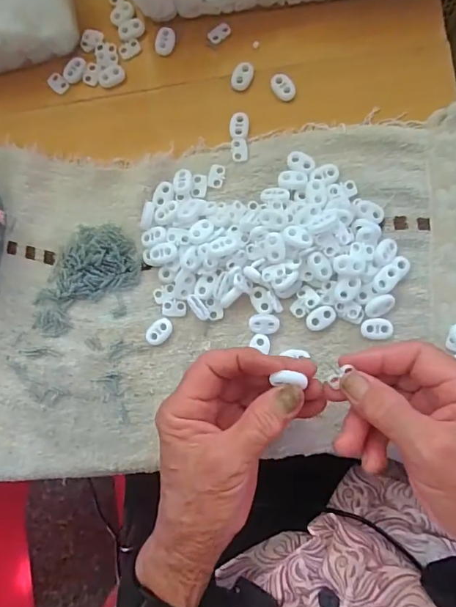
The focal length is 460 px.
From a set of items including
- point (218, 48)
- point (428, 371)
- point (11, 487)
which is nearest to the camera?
point (428, 371)

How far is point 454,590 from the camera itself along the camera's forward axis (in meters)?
0.29

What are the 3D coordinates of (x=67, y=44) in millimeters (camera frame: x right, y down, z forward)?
(-131, -212, 366)

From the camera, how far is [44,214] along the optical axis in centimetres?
36.7

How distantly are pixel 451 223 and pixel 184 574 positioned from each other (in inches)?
11.77

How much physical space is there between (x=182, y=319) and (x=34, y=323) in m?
0.12

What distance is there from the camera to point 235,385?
0.976ft

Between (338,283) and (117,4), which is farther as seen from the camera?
(117,4)

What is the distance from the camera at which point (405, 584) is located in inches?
12.42

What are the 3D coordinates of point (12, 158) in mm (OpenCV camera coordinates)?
(-177, -119, 370)

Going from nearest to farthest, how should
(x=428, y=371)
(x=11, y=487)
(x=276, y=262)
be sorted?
(x=428, y=371), (x=276, y=262), (x=11, y=487)

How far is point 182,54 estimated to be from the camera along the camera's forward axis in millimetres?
373

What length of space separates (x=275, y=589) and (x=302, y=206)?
26.8 cm

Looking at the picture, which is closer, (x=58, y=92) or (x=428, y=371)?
(x=428, y=371)

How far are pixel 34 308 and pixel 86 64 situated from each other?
0.21 meters

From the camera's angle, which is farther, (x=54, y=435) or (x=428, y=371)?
(x=54, y=435)

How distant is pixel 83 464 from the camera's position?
0.35 metres

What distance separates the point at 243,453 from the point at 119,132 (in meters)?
0.27

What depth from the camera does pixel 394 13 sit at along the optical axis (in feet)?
1.18

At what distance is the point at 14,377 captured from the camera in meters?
0.36

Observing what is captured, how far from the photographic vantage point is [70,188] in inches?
14.44

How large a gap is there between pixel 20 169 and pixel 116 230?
0.10 meters

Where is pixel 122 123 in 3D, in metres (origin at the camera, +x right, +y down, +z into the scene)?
(-0.088, -0.150, 0.376)
